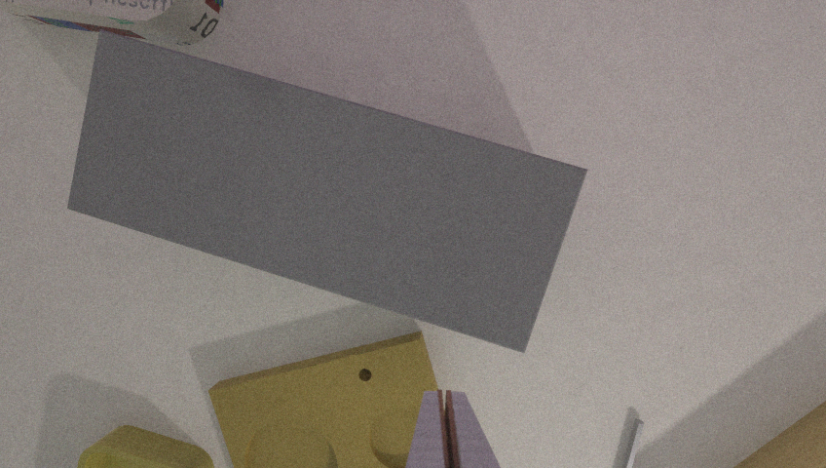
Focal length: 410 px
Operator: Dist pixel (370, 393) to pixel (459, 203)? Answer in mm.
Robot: 124 millimetres
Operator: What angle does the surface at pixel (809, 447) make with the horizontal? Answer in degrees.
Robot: 90 degrees
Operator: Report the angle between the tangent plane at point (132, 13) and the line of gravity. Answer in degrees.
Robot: 90 degrees
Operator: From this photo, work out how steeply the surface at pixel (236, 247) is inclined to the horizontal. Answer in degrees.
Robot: 0 degrees
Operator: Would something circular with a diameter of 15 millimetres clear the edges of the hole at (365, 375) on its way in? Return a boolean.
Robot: false
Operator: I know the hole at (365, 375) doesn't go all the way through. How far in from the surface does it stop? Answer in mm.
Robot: 10 millimetres
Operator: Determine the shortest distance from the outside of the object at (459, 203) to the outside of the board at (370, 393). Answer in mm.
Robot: 27 millimetres
